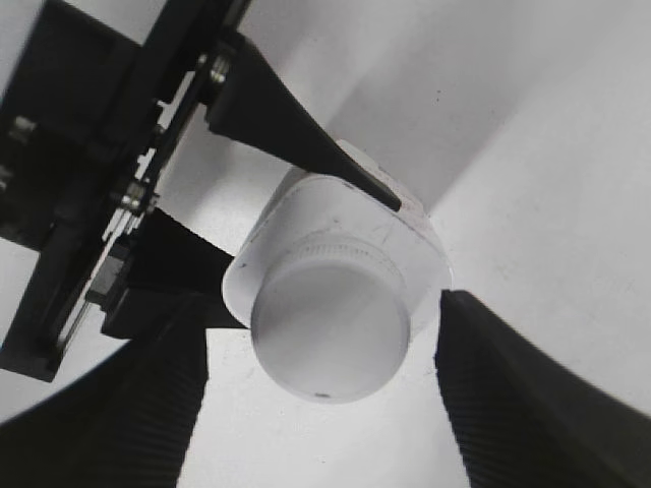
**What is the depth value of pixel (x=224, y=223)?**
about 9.4 inches

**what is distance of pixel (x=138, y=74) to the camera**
about 4.7 inches

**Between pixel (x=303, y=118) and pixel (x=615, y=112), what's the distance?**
about 5.9 inches

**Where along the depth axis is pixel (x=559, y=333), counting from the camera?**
about 9.3 inches

